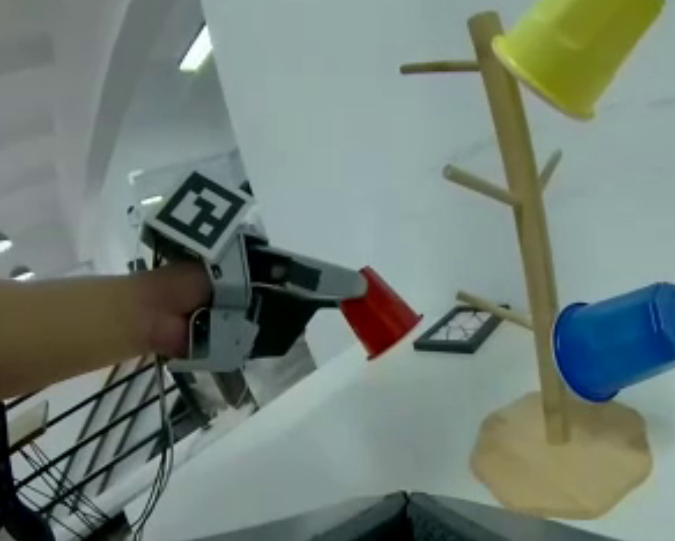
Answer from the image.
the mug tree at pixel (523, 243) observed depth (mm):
216
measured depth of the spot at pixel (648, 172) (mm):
344
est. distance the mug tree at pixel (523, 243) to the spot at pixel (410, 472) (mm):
232
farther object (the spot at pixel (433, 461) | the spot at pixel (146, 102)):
spot at pixel (146, 102)
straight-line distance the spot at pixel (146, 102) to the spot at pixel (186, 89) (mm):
502
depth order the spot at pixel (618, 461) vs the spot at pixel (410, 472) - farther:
spot at pixel (410, 472)
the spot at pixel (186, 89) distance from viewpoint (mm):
4200
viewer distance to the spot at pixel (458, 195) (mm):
576
